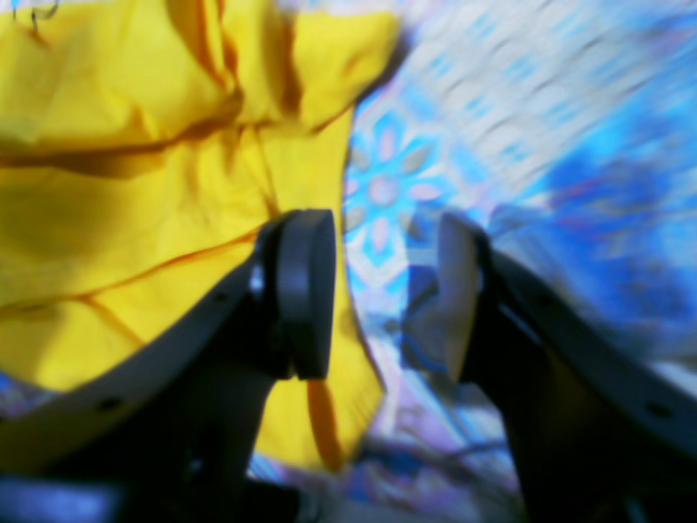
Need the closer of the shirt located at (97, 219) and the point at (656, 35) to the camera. The point at (656, 35).
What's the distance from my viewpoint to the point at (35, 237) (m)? About 0.24 m.
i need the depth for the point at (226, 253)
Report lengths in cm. About 22 cm.
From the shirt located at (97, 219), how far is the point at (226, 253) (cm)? About 8 cm.
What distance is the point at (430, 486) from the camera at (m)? About 0.19 m.
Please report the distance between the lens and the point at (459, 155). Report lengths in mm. About 192 mm.
